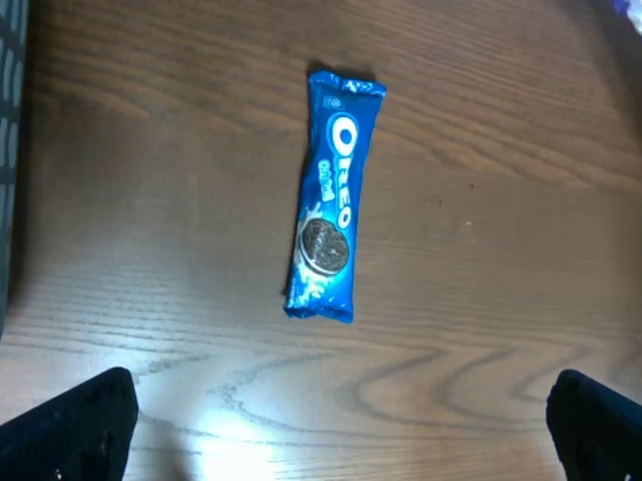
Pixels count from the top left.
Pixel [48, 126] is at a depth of 12 in.
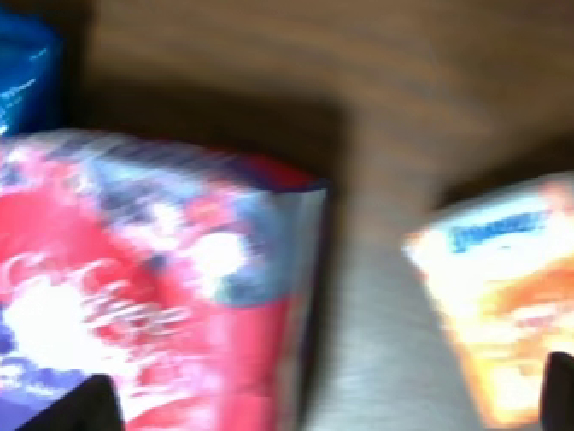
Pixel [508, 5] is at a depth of 7 in.
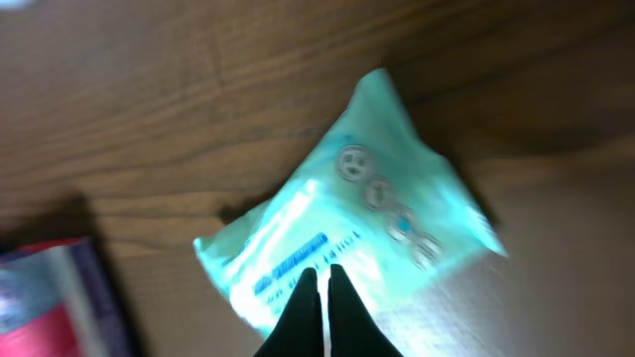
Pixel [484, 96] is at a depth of 5 in.
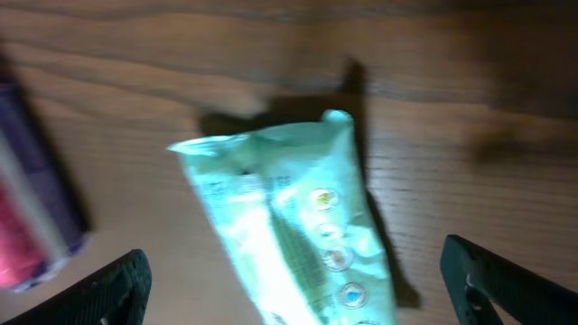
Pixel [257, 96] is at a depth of 5 in.
